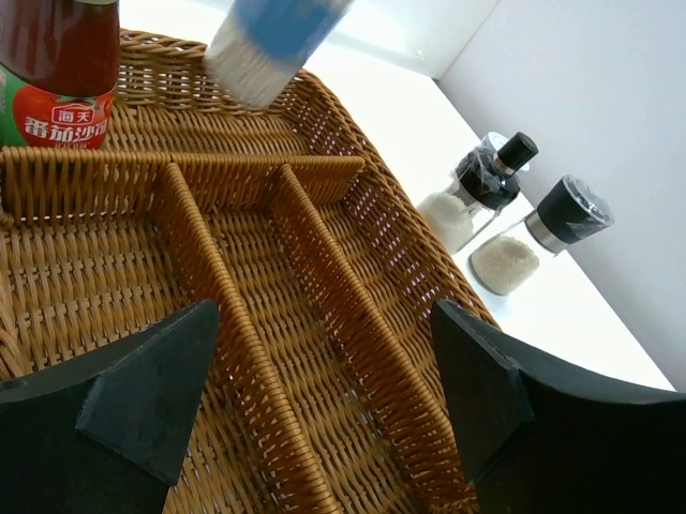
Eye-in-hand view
Seen from the wrist camera, the brown wicker divided tray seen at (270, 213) is offset from the fingertips by 5 cm left.
The sideways correction needed to align the end effector with the red sauce bottle is 12 cm left.
